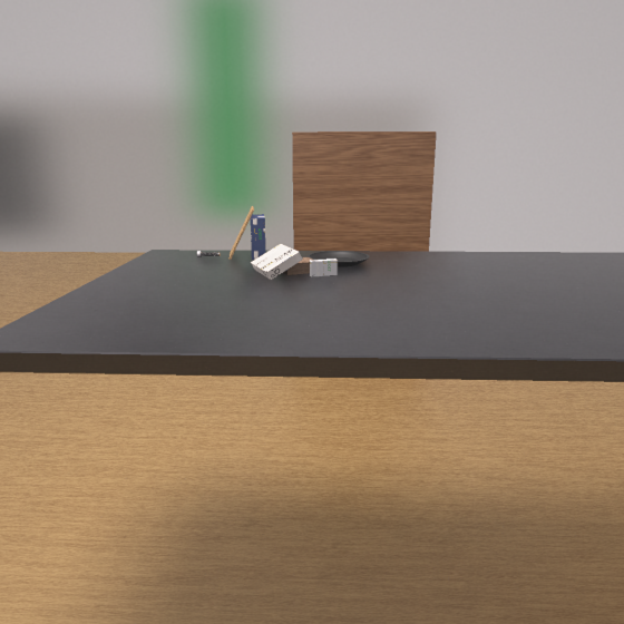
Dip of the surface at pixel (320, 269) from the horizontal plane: 90°
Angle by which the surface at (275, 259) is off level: 27°
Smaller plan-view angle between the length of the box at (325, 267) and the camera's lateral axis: 18°
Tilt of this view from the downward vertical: 73°
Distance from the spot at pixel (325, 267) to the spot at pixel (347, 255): 7.7 in
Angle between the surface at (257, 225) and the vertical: 0°
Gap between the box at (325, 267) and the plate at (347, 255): 1.9 in
